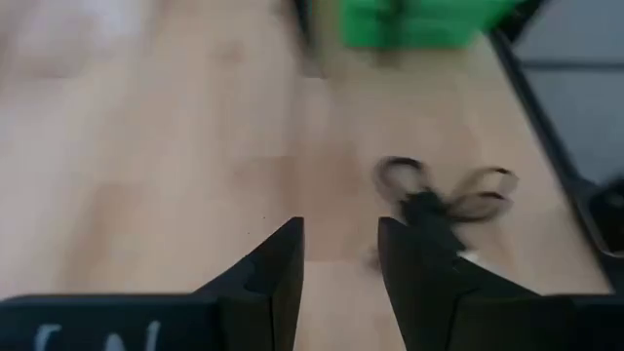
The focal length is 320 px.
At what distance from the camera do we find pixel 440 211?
19.8 centimetres

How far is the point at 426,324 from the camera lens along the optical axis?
2.82 inches

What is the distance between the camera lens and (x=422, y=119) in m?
0.270

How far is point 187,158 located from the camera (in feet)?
0.780

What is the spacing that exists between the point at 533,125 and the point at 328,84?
0.603 feet

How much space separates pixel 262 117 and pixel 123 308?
0.237 meters

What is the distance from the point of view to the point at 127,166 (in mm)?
232

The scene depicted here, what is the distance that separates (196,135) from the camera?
249mm

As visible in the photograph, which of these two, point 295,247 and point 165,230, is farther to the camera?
point 165,230

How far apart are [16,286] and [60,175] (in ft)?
0.250

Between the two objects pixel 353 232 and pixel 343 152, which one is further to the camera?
pixel 343 152

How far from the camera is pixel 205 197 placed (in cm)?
22.3

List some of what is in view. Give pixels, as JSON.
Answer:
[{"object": "cable", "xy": [440, 199]}]

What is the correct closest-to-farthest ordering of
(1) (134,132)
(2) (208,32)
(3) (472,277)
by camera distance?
(3) (472,277) < (1) (134,132) < (2) (208,32)

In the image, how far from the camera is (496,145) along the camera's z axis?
25.9 centimetres

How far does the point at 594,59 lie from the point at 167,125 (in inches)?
73.11

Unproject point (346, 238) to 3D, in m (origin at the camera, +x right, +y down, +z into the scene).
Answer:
(0.022, 0.040, 0.213)

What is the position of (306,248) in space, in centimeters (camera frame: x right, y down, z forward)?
(-0.5, 4.6, 20.8)
